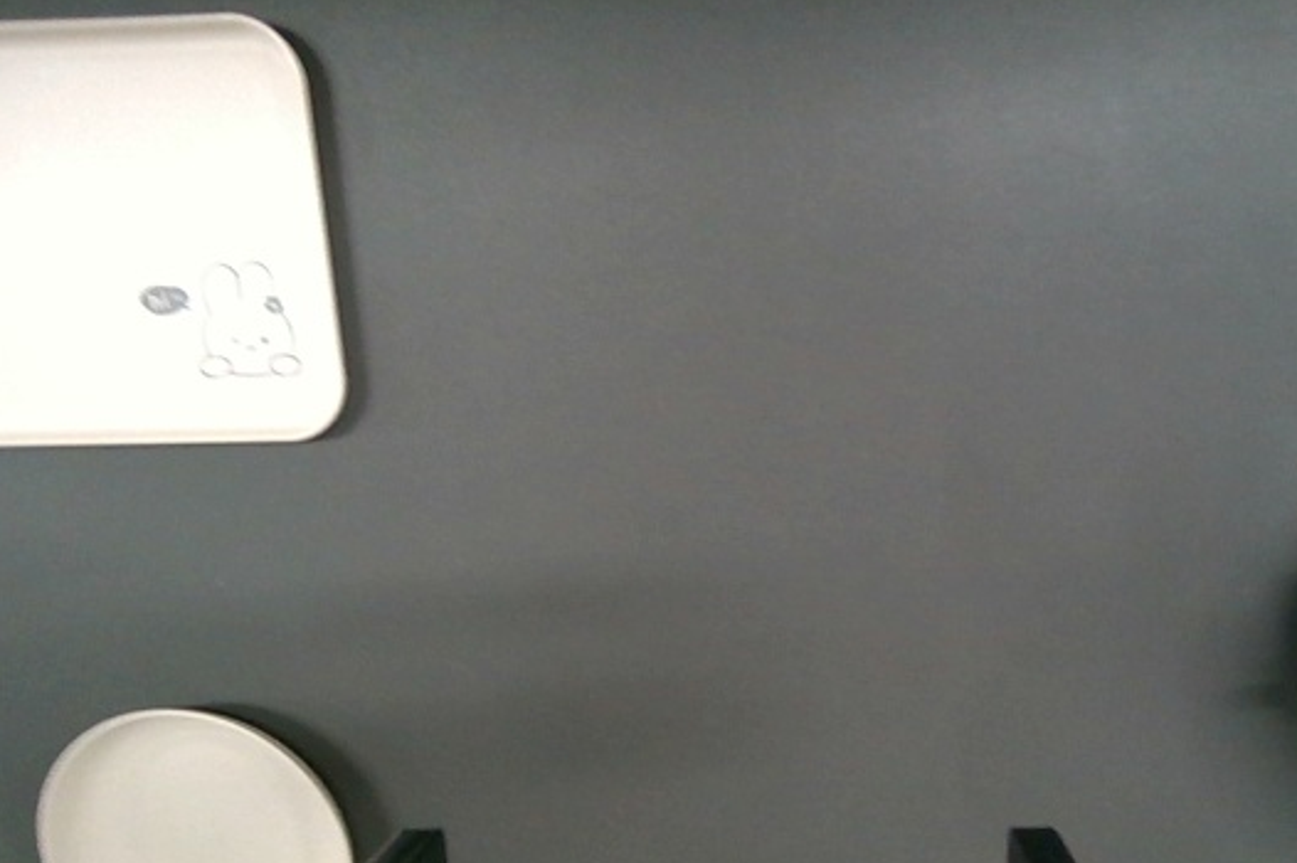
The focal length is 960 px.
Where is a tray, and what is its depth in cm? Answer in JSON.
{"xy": [139, 228], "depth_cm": 52.3}
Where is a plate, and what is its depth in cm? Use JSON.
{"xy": [186, 839], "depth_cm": 61.7}
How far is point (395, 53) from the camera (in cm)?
49.5
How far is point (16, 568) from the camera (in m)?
0.581
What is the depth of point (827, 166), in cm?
49.6
